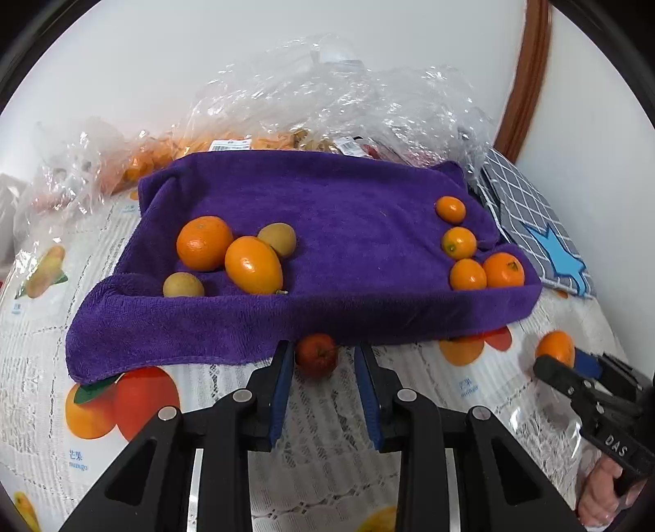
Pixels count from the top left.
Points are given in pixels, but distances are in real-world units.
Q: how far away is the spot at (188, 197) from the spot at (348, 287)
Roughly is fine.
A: Around 17 cm.
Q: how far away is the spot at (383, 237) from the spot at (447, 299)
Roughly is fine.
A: Around 10 cm.
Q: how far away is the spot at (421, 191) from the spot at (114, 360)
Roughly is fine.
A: Around 35 cm.
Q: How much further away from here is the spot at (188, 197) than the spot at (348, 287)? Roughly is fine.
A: Depth difference is 3 cm.
